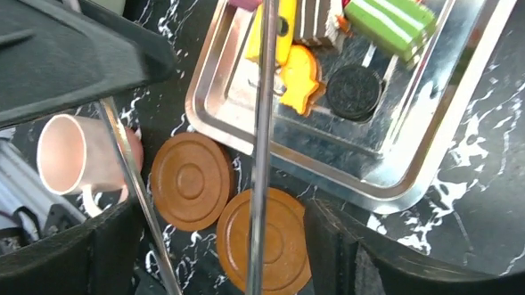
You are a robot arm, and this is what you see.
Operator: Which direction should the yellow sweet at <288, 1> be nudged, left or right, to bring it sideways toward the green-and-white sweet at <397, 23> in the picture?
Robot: Right.
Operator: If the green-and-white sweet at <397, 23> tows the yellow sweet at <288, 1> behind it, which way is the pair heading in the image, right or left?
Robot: Right.
